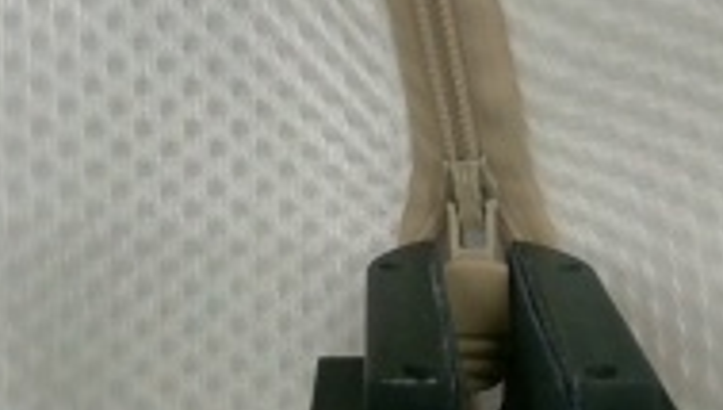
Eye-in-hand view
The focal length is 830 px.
Prompt: How far does the camera sit from the point at 464,32? Roughly is fine.
Response: 10 cm

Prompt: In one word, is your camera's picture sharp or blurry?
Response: Blurry

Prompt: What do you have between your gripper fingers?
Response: My gripper fingers are on the beige pull tab of a zipper.

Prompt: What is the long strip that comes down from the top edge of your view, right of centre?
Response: It is a beige zipper with its fabric tape on both sides.

Prompt: distance from camera to the point at 533,388? Roughly is fine.
Response: 8 cm

Prompt: From this vantage point, how far off is the zipper slider near 472,304? Roughly is fine.
Response: 9 cm

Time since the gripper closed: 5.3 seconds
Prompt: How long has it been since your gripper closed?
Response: It has been 5.3 seconds since my gripper closed.

